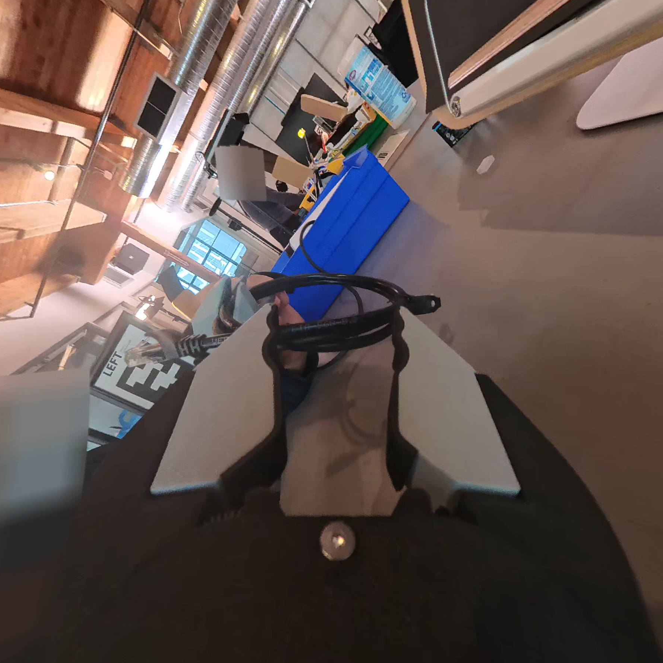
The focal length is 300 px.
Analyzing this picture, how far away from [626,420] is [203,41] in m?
5.212

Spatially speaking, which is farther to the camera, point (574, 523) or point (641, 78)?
point (641, 78)

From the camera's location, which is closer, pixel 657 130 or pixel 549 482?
pixel 549 482

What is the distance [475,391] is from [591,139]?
0.248m

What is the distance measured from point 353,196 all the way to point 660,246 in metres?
0.364

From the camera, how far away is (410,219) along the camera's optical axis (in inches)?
16.63

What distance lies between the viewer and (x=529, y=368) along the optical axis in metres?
0.162

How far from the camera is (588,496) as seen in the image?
59 millimetres

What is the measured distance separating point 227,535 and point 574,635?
0.170ft

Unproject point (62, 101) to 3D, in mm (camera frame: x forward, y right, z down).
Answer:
(3414, -2976, -2550)

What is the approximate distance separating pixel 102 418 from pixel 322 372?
2135 mm

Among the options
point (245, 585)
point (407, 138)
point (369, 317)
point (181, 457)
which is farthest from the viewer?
point (407, 138)

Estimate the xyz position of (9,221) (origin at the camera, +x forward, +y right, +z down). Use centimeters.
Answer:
(340.9, -357.7, -122.3)

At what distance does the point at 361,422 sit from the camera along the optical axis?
0.267 m

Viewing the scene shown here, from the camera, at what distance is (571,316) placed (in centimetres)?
15.8

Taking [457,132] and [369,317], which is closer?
[369,317]

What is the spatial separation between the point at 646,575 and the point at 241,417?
0.137 meters

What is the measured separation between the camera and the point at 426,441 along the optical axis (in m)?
0.070

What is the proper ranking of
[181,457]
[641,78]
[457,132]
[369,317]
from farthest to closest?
[457,132]
[641,78]
[369,317]
[181,457]

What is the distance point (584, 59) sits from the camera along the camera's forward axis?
12.5 centimetres

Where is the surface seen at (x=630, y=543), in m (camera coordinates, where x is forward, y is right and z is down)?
(0.099, 0.102, 0.073)

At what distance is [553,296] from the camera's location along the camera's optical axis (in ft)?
0.567

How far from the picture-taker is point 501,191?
273 mm
